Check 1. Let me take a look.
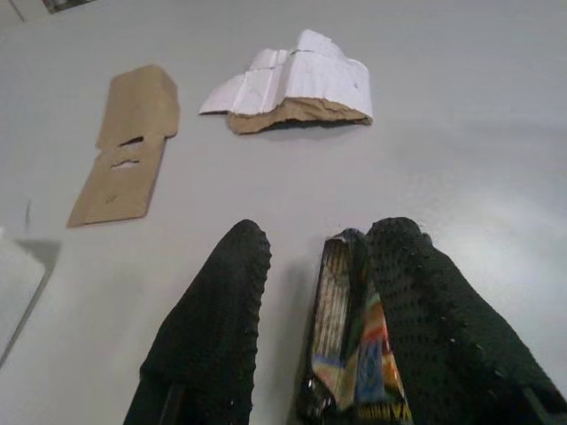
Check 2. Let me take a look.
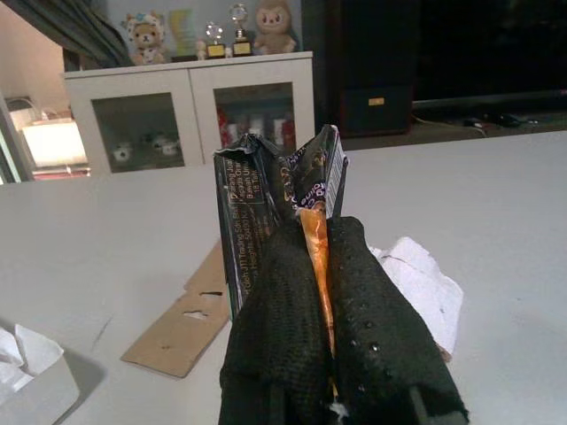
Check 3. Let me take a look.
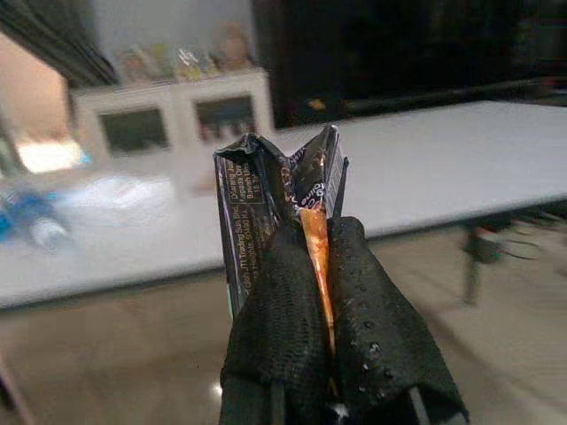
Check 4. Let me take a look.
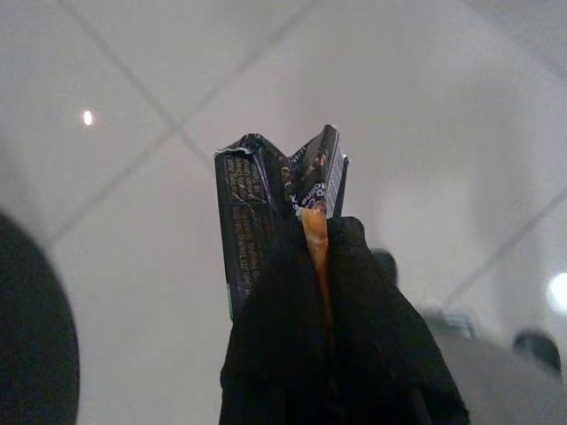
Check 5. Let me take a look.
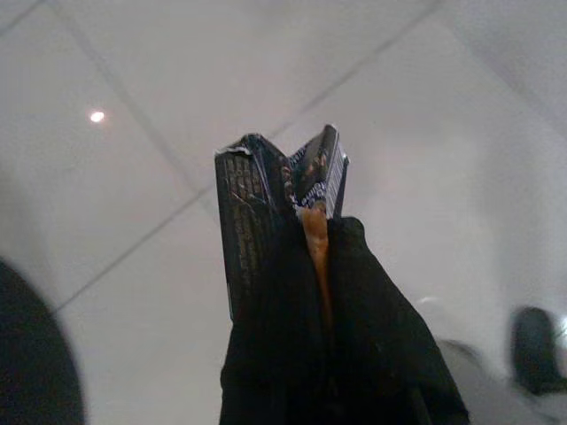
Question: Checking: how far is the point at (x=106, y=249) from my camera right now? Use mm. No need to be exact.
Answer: 669 millimetres

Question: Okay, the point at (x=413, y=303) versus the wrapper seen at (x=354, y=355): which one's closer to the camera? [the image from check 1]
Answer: The point at (x=413, y=303)

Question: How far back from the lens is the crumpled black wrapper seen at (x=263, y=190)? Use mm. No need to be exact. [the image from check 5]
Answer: 120 millimetres

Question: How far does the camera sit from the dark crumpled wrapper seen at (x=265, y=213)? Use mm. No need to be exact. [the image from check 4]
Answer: 127 millimetres

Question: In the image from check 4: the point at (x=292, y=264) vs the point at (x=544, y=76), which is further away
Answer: The point at (x=544, y=76)

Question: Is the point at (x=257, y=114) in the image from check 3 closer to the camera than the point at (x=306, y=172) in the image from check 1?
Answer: Nope

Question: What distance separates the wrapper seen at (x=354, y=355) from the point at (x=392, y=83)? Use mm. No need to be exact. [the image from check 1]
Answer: 199 millimetres

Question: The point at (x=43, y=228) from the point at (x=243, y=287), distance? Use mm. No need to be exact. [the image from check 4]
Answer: 722 millimetres

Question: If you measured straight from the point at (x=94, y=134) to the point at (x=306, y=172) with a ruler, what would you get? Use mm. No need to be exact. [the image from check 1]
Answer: 176 millimetres

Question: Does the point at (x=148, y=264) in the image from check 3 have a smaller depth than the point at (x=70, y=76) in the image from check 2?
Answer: Yep

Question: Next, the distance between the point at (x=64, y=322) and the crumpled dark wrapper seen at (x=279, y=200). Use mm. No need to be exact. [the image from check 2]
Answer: 246 millimetres

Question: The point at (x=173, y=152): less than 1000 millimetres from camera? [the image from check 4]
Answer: Yep

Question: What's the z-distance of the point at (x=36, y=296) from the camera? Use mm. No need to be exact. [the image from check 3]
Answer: 329 millimetres

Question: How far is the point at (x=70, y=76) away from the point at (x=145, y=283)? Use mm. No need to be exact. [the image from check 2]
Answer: 952 millimetres

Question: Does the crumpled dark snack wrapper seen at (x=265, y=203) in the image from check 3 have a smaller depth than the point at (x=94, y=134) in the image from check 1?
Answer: Yep

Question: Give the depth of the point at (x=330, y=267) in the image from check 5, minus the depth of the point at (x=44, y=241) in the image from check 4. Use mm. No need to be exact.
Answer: -601 millimetres

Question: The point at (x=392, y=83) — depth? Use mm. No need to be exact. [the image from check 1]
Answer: 256 millimetres

